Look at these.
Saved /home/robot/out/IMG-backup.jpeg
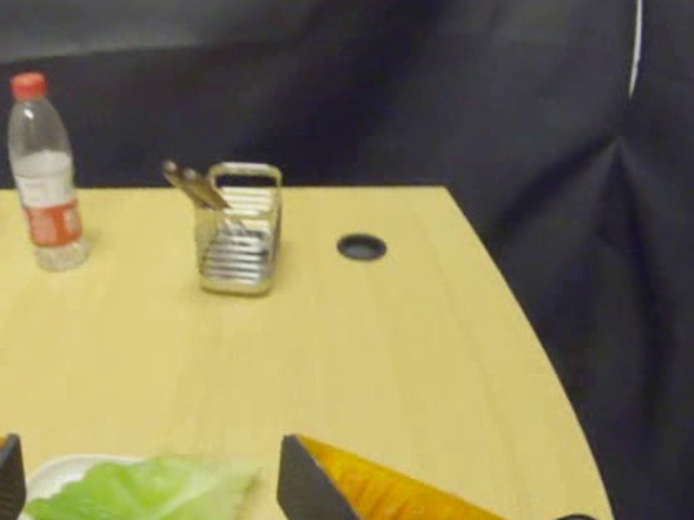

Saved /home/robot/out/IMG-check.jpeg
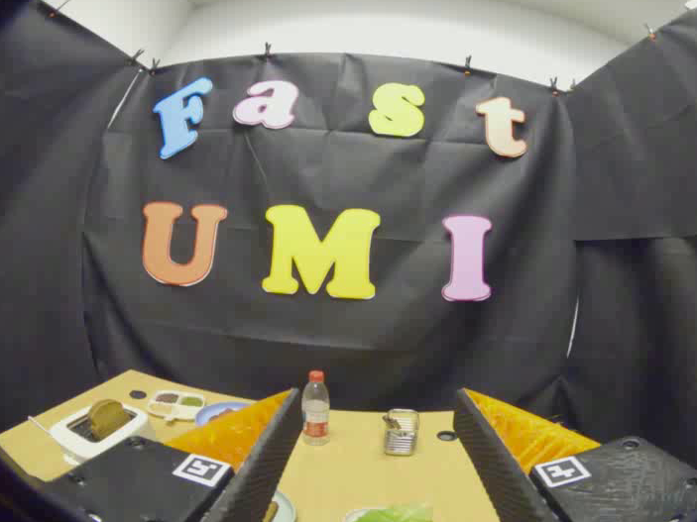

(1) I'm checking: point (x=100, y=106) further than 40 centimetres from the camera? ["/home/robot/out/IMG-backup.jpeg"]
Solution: Yes
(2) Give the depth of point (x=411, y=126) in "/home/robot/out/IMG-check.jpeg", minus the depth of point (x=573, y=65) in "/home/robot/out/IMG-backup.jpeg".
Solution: 18.7 centimetres
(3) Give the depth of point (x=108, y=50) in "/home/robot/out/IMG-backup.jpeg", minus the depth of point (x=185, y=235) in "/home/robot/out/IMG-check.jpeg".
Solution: -31.6 centimetres
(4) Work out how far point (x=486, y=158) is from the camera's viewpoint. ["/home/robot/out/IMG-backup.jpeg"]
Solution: 87.3 centimetres
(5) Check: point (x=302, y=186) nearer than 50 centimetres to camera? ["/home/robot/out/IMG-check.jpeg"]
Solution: No
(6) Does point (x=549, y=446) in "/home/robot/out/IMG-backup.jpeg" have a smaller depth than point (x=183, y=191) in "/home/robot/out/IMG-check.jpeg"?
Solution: Yes
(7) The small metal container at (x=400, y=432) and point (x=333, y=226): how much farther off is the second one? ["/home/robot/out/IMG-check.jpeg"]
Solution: 36.7 centimetres
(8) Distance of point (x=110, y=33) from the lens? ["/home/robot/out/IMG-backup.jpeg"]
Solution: 65.6 centimetres
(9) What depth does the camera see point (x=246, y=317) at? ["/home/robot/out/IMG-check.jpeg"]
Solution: 97.1 centimetres
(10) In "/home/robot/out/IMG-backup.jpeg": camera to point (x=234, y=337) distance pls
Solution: 45.3 centimetres
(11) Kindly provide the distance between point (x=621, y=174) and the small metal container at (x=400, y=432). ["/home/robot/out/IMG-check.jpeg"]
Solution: 102.5 centimetres
